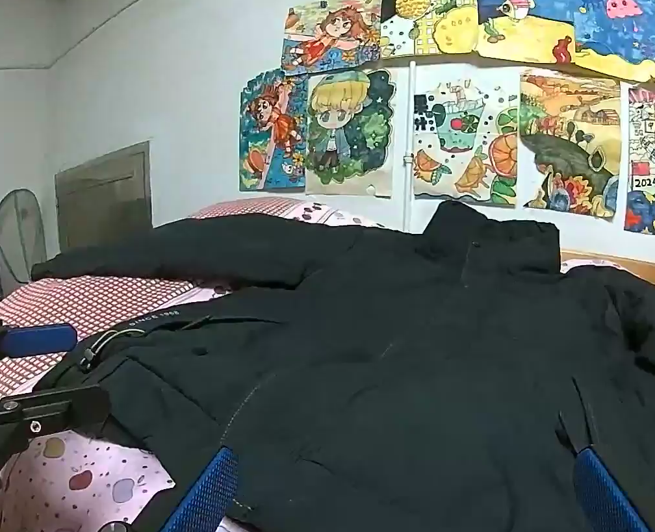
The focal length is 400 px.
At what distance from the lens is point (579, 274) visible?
51.9 cm

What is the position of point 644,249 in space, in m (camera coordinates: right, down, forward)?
(0.756, -0.075, 0.751)

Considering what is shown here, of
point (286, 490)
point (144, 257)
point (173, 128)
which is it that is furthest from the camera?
point (173, 128)

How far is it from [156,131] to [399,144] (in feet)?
3.15

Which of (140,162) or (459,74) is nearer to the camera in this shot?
(459,74)

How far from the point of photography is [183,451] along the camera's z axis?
0.19m

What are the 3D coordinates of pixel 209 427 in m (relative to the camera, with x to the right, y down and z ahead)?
(-0.065, 0.081, 0.193)

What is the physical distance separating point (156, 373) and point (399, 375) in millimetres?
149

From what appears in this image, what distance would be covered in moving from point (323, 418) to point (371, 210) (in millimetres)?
917

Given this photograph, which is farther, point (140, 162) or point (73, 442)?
point (140, 162)

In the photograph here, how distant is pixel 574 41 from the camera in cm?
73.4

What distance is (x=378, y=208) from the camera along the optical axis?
105.5 cm

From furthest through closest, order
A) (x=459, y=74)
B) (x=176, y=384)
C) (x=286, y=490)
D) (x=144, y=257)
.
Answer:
(x=459, y=74)
(x=144, y=257)
(x=176, y=384)
(x=286, y=490)

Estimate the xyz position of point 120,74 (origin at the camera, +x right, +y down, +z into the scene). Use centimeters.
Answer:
(-93.9, -86.9, 145.6)

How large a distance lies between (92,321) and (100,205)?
1506 mm

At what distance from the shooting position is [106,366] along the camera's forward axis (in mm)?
230

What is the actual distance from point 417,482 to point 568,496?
0.08m

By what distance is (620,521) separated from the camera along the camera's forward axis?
0.06m

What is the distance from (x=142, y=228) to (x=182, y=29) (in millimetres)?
799

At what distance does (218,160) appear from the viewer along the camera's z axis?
1.27 metres

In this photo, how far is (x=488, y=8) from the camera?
813 mm

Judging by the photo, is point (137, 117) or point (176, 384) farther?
point (137, 117)

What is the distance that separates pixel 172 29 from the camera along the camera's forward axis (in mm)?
1288
